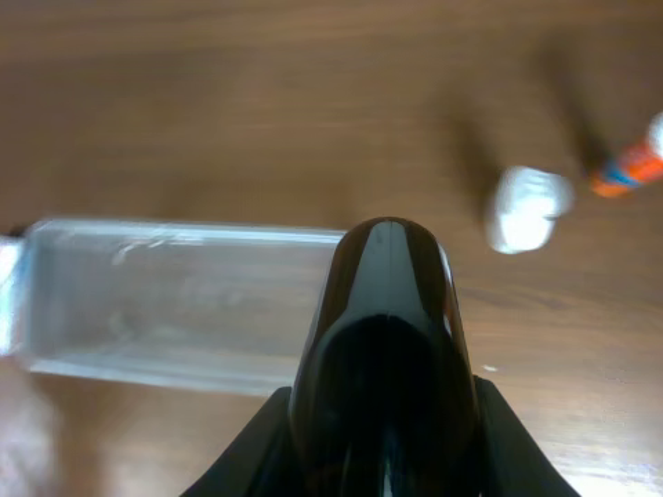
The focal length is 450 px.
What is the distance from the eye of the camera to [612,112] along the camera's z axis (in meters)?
0.405

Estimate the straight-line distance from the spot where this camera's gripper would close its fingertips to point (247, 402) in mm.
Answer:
405

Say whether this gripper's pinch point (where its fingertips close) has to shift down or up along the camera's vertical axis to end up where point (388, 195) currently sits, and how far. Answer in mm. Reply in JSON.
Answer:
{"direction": "up", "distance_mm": 88}

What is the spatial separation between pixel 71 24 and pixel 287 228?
0.361 meters

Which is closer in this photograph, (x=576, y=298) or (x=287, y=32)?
(x=576, y=298)

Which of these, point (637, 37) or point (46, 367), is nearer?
point (637, 37)

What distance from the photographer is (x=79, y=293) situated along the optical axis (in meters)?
0.516

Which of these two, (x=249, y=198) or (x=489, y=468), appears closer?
(x=489, y=468)

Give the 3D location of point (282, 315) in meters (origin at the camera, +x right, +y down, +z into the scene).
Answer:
(-0.049, 0.068, 0.464)

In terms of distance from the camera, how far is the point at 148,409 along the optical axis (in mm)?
493

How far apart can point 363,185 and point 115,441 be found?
0.386 m

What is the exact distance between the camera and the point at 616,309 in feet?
1.300

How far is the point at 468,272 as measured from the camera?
426 mm

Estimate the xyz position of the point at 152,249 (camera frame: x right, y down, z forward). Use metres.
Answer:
(-0.194, 0.001, 0.499)

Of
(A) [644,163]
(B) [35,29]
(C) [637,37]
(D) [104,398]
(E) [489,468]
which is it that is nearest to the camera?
(E) [489,468]

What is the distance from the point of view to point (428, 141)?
44.1 centimetres

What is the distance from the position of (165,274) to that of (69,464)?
24.0 centimetres

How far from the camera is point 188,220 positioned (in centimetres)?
49.2

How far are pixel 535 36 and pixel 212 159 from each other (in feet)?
1.155

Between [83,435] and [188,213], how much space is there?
0.896 ft

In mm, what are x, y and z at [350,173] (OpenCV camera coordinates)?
(20, -77, 456)

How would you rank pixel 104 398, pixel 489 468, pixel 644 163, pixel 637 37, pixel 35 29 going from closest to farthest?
pixel 489 468, pixel 644 163, pixel 637 37, pixel 104 398, pixel 35 29

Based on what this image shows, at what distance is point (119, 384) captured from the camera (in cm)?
50.2

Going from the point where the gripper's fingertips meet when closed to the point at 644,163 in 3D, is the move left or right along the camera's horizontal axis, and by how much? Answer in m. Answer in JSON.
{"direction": "right", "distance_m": 0.219}

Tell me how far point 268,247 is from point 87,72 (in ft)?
0.988

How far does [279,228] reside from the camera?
1.541 ft

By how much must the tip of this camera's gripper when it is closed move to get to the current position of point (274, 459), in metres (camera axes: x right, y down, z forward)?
(-0.014, -0.002, -0.025)
